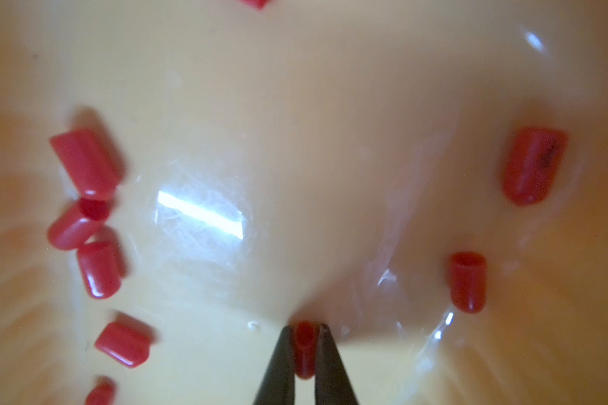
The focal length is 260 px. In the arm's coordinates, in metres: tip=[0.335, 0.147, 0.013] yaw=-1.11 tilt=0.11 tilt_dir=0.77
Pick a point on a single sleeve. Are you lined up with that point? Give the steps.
Single sleeve: at (304, 364)
Going straight down, the gripper lands at: (305, 342)
Error right in the picture ≈ 0.000 m
Error up in the picture ≈ 0.000 m
Picture right, in the arm's axes = (cos(yaw), sin(yaw)) = (cos(-1.11), sin(-1.11)) = (0.445, -0.896)
Picture up, in the arm's axes = (-sin(yaw), cos(yaw)) = (0.896, 0.445)
Move = error right × picture right + error up × picture up = 0.000 × (0.445, -0.896) + 0.000 × (0.896, 0.445) = (0.000, 0.000) m
Goal = tip + move = (0.335, 0.147) + (0.000, 0.000) = (0.335, 0.147) m
Distance to move = √(0.000² + 0.000²) = 0.000 m
Lined up (within 0.02 m)? 0.000 < 0.02, so yes
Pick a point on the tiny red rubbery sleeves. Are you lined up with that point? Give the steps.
Tiny red rubbery sleeves: at (98, 269)
Going straight down, the gripper lands at: (305, 342)
Error right in the picture ≈ -0.065 m
Error up in the picture ≈ 0.031 m
Picture right, in the arm's axes = (cos(yaw), sin(yaw)) = (cos(-1.11), sin(-1.11)) = (0.445, -0.896)
Picture up, in the arm's axes = (-sin(yaw), cos(yaw)) = (0.896, 0.445)
Move = error right × picture right + error up × picture up = -0.065 × (0.445, -0.896) + 0.031 × (0.896, 0.445) = (-0.001, 0.072) m
Goal = tip + move = (0.335, 0.147) + (-0.001, 0.072) = (0.334, 0.219) m
Distance to move = √((-0.001)² + 0.072²) = 0.072 m
Lined up (within 0.02 m)? 0.072 ≥ 0.02, so no
